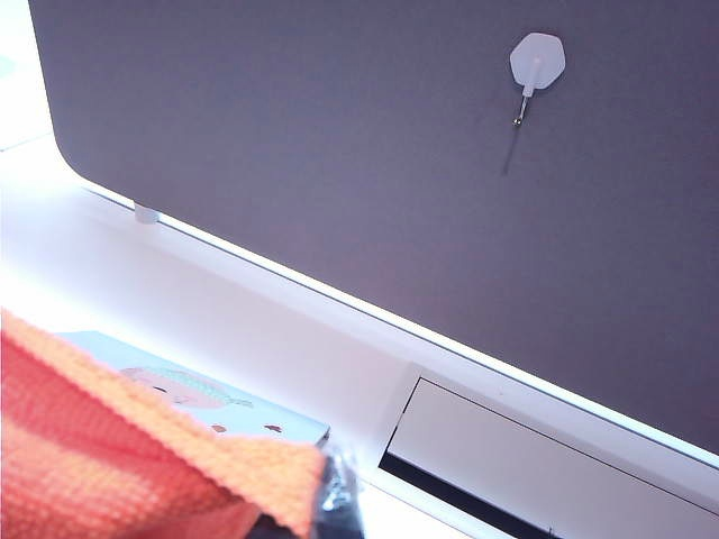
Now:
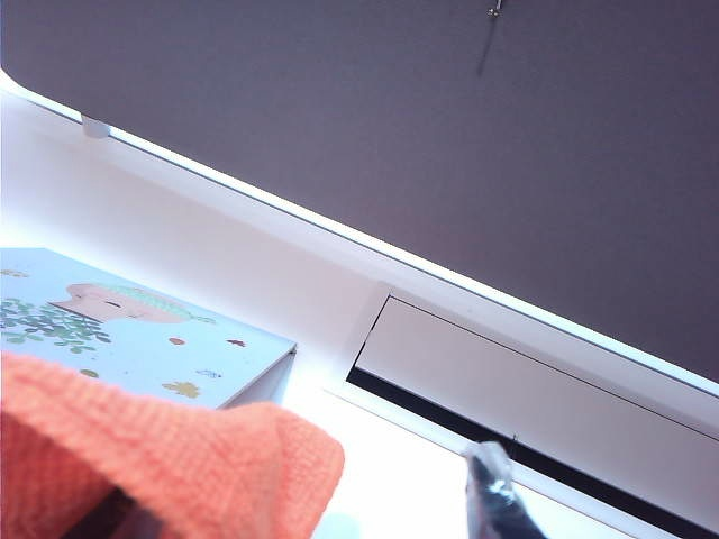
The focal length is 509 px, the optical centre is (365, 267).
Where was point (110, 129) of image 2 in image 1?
[159, 216]
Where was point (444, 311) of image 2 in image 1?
[474, 394]
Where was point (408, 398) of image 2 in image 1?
[440, 485]
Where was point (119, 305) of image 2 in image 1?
[165, 391]
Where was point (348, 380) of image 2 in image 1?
[381, 466]
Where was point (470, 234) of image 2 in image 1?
[498, 318]
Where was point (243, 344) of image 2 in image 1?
[279, 429]
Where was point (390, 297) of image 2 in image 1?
[420, 378]
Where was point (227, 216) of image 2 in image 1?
[264, 297]
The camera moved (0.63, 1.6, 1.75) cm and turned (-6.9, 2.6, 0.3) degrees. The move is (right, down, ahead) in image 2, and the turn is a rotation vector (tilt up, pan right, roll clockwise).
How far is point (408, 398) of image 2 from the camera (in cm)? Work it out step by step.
In image 1: (440, 485)
Lens distortion: small
Corrected for the turn = (440, 485) rotated by (6.9, -2.6, -0.3) degrees = (415, 414)
Disparity in y = 414 − 398 = 16 px
Pixels from centre = 414 − 267 = 147 px
Depth = (focal length × move down − pixels from centre × move ahead) / disparity = (509 × 1.6 − 147 × 1.75) / 16 = (814.4 − 257.25) / 16 = 557.15 / 16 = 34.8 cm
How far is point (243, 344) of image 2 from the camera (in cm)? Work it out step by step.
In image 1: (279, 429)
Lens distortion: small
Corrected for the turn = (279, 429) rotated by (6.9, -2.6, -0.3) degrees = (259, 365)
Disparity in y = 365 − 344 = 21 px
Pixels from centre = 365 − 267 = 98 px
Depth = (focal length × move down − pixels from centre × move ahead) / disparity = (509 × 1.6 − 98 × 1.75) / 21 = (814.4 − 171.5) / 21 = 642.9 / 21 = 30.6 cm
